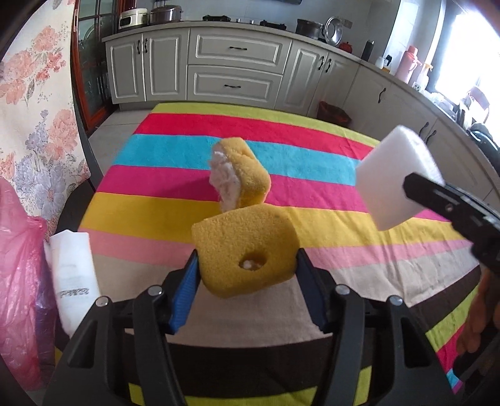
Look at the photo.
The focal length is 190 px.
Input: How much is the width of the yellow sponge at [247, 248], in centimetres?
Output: 6.4 cm.
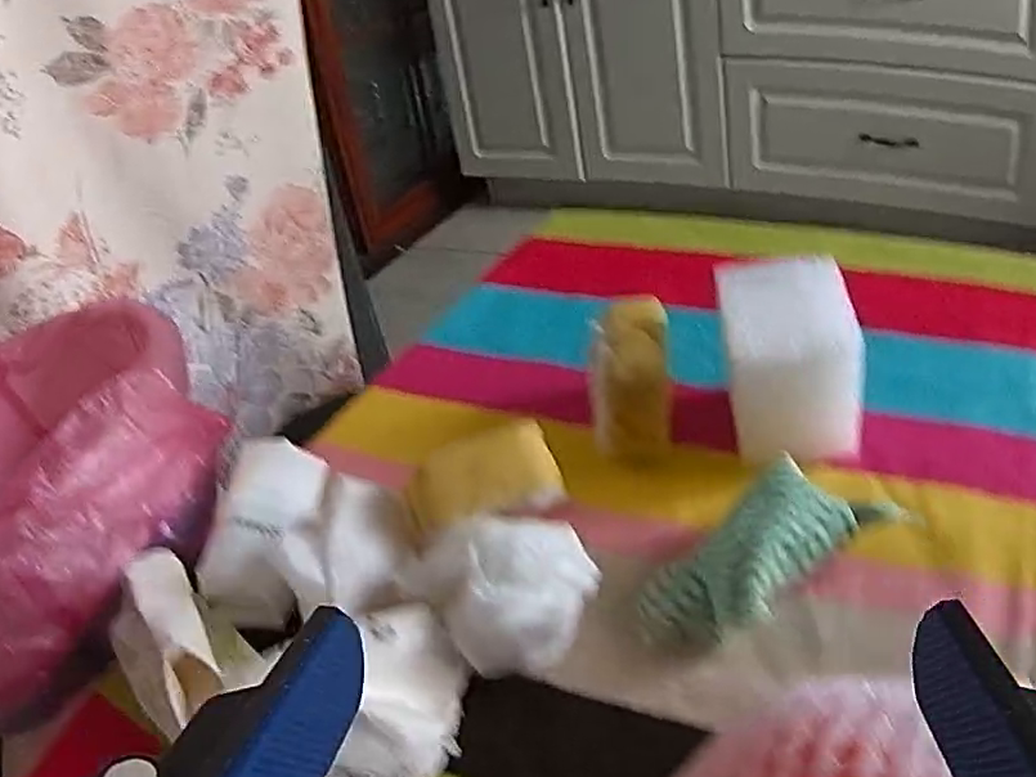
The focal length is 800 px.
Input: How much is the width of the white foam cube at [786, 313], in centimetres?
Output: 5.2 cm.
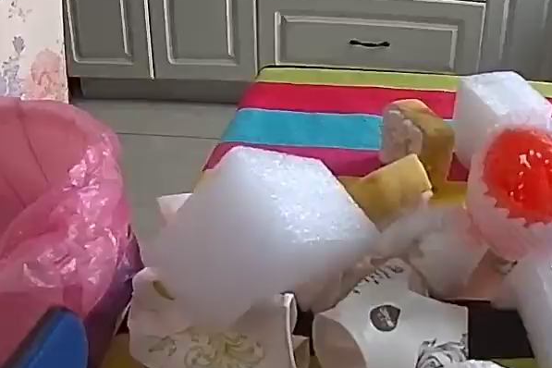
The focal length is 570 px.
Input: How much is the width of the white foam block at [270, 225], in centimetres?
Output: 5.8 cm.
